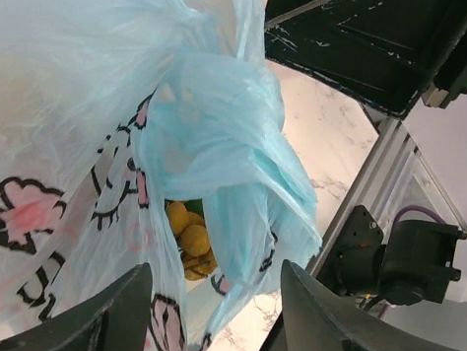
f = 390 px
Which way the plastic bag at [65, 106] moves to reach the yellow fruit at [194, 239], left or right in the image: right.
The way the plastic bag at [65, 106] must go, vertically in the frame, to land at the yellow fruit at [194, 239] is down.
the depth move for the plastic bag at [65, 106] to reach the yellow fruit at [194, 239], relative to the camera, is farther
